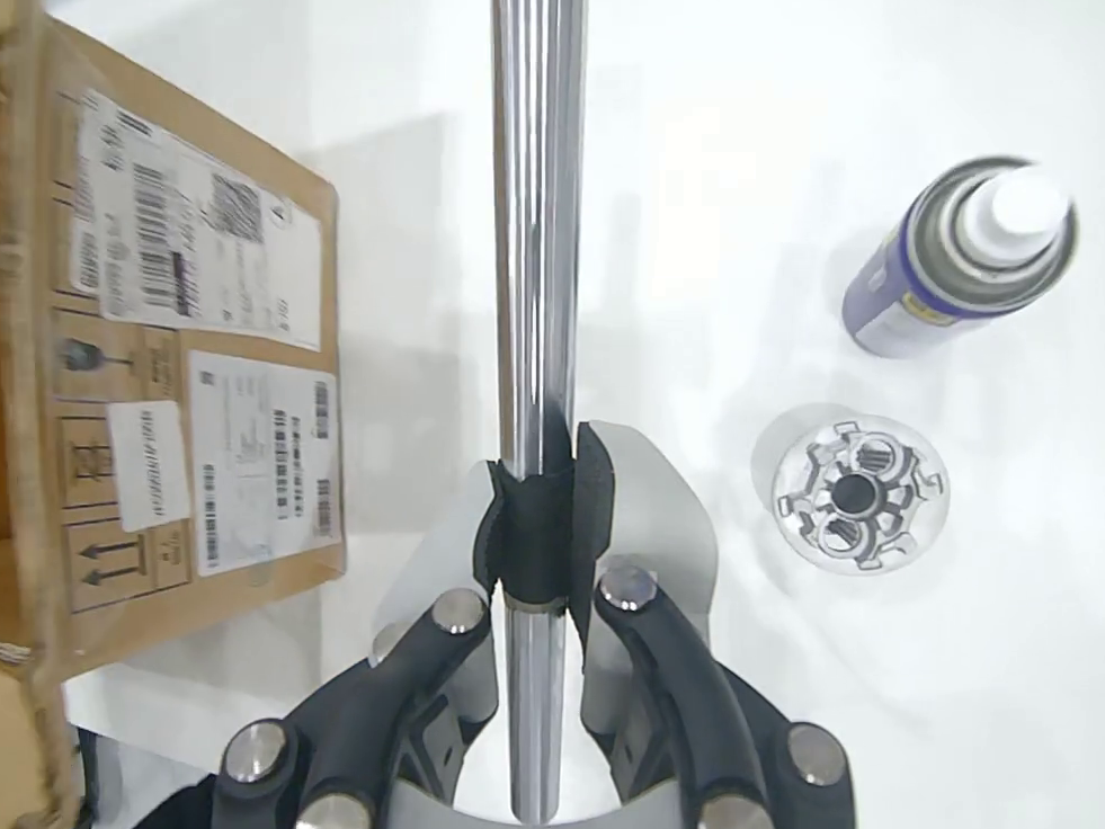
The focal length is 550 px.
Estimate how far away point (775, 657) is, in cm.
25.8
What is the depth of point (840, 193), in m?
0.242
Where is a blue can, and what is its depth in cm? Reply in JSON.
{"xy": [988, 235], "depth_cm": 13.6}
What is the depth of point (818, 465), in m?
0.198
